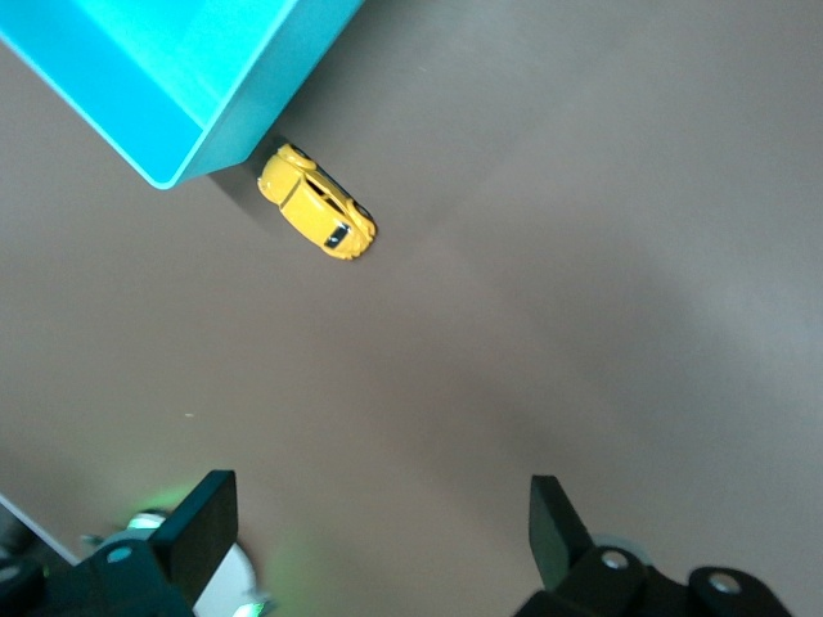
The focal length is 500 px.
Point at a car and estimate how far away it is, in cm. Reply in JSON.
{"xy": [315, 217], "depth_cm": 39.4}
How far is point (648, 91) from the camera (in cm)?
34.4
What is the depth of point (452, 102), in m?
0.37
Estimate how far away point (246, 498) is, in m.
0.56
